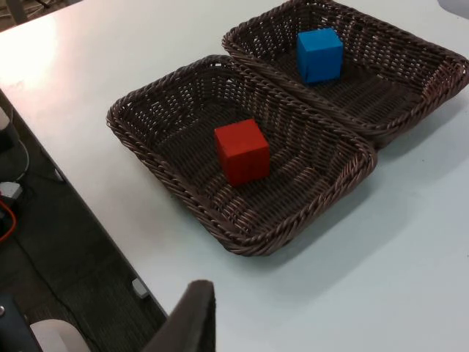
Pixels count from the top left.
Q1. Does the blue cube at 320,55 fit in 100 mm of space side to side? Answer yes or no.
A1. yes

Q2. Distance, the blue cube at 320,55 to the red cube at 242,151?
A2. 205 mm

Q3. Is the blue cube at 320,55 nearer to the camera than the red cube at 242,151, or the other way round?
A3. the red cube

